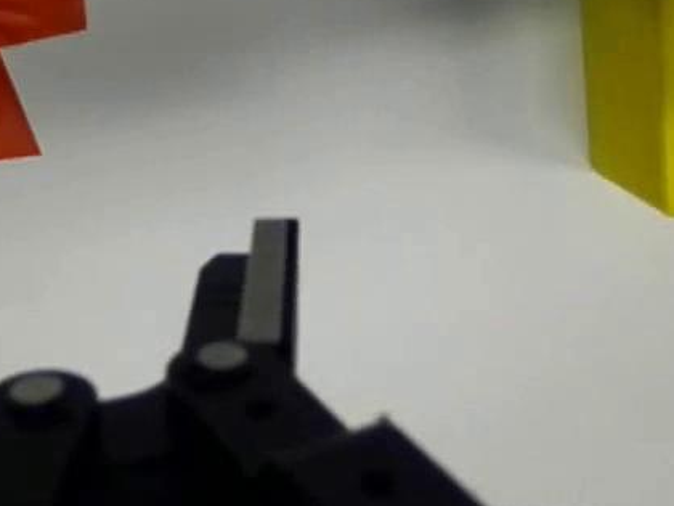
From this vantage point, how far off is pixel column 159, row 126? Answer in cm. No need to be exact. Leave out the unit.
26

In this picture, how far from the camera is pixel column 191, row 212? Answer in cm. No need to be exact. Leave out the unit.
27

Is pixel column 246, row 426 nearer to the point the photo was taken from than pixel column 142, row 153? (Y/N)
Y

